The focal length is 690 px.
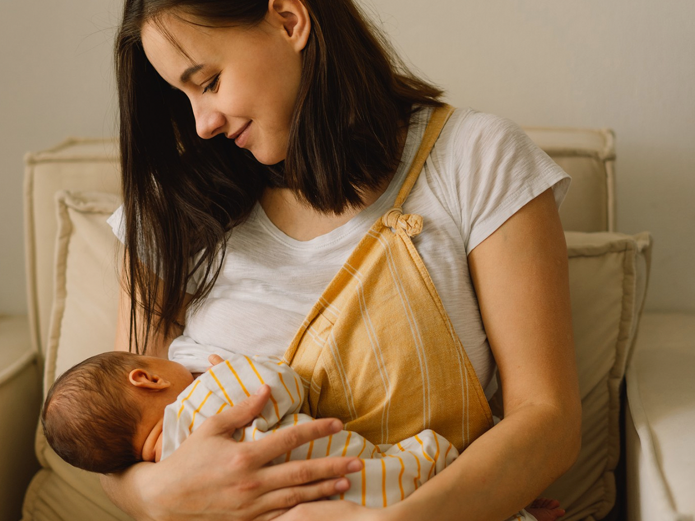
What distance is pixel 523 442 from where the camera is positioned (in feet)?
3.00

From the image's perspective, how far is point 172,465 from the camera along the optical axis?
912mm

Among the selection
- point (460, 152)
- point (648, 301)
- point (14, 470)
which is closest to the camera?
point (460, 152)

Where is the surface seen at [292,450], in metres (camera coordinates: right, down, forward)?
(-0.07, 0.25, 0.90)

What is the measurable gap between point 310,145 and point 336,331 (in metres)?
0.27

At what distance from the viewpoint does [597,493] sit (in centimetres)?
124

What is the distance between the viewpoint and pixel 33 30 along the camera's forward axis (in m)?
1.65

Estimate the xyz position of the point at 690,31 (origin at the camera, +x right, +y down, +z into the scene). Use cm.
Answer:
(70, -47, 146)

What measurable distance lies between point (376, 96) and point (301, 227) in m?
0.24

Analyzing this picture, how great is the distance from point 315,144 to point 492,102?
2.30 feet

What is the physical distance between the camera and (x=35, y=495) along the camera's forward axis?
1270 mm

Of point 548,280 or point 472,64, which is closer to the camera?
point 548,280

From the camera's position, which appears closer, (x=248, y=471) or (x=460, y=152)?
(x=248, y=471)

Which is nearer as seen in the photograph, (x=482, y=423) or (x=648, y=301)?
(x=482, y=423)

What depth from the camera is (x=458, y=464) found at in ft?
2.92

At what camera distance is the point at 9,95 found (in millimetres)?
1685

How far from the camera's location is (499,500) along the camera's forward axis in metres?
0.89

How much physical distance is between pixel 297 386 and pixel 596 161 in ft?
2.57

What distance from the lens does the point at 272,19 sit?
963 millimetres

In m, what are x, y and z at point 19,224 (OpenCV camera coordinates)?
(-0.86, -0.09, 1.78)

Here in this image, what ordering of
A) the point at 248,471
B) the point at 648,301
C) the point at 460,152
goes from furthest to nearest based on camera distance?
the point at 648,301
the point at 460,152
the point at 248,471

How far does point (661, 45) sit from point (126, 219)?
1135 millimetres

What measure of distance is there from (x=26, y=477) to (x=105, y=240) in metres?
0.52
